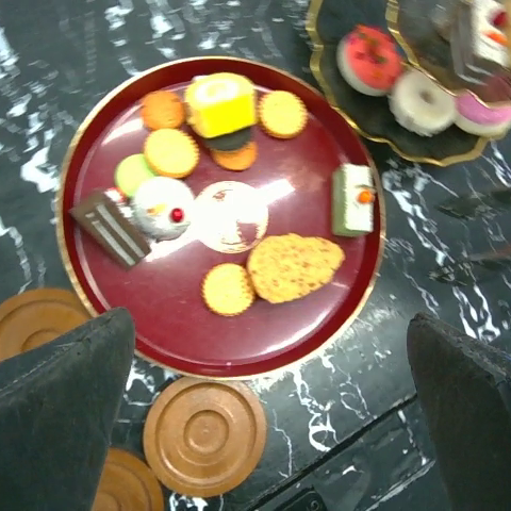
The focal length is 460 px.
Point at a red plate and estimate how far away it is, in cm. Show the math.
Location: (207, 345)
Edges: (58, 217), (382, 217)
Apparent span = 382 − 58 = 324 px
Actual span ≈ 30.0 cm
Distance from the camera = focal length × actual span / apparent span = 460 × 30.0 / 324 = 42.6 cm
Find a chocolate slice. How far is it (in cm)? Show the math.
Location: (97, 213)
Edges: (83, 199), (141, 258)
Apparent span = √((141 − 83)² + (258 − 199)²) = 83 px
Actual span ≈ 7.1 cm
Distance from the camera = focal length × actual span / apparent span = 460 × 7.1 / 83 = 39.3 cm
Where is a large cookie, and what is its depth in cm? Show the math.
Location: (295, 261)
Edges: (286, 235), (307, 294)
Apparent span = √((307 − 286)² + (294 − 235)²) = 63 px
Actual span ≈ 5.9 cm
Distance from the camera = focal length × actual span / apparent span = 460 × 5.9 / 63 = 43.1 cm
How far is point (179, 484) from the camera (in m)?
0.397
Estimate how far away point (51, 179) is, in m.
0.411
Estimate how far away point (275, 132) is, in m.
0.454
